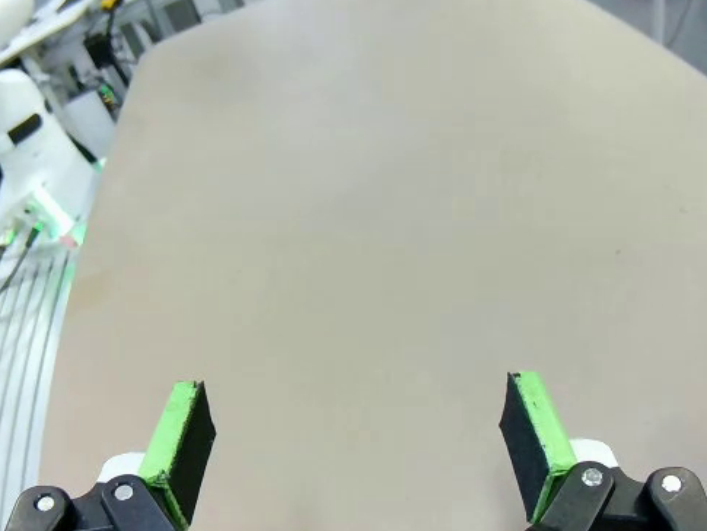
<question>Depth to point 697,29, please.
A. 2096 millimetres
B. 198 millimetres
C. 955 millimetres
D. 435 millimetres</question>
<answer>A</answer>
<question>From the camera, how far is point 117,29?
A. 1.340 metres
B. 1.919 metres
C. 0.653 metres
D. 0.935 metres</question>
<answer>B</answer>
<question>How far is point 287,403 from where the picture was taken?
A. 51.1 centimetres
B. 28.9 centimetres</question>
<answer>B</answer>
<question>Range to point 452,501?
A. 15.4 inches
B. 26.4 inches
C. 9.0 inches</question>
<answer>C</answer>
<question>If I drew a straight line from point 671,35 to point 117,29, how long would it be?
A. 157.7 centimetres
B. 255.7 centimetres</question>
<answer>B</answer>
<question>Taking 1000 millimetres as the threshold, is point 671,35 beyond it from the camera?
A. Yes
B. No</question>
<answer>A</answer>
